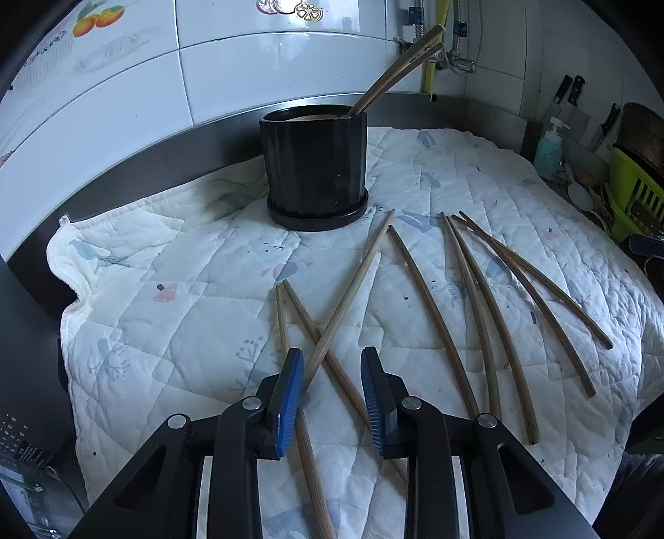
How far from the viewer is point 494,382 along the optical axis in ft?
0.446

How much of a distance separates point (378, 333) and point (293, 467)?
0.102 meters

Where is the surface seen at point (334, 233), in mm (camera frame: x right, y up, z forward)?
(2, 53, 243)

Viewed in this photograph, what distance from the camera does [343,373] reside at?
14.8 centimetres

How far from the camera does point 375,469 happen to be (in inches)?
4.37

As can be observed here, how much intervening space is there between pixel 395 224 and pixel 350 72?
0.278 metres

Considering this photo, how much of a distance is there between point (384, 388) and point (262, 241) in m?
0.192

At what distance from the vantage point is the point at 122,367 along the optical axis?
14.7 centimetres

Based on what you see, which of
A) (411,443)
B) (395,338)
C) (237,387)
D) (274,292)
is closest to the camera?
(411,443)

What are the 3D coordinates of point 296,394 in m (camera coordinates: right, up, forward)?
(-0.015, -0.045, 0.101)

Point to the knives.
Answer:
[576, 88]

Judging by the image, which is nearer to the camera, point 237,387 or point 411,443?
point 411,443

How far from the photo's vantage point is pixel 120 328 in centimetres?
17.2

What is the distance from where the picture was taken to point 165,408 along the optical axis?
13.1 cm

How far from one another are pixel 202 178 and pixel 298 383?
25.4 cm

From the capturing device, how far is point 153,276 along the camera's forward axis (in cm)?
21.3

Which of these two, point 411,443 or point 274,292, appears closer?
point 411,443

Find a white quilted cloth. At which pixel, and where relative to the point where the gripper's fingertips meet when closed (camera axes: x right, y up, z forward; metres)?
(174,332), offset (-0.124, 0.000, 0.041)

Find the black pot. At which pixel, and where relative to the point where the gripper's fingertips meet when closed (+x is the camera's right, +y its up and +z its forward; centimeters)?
(318, 174), offset (-1.3, 13.5, 8.0)

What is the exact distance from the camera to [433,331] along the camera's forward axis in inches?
6.60
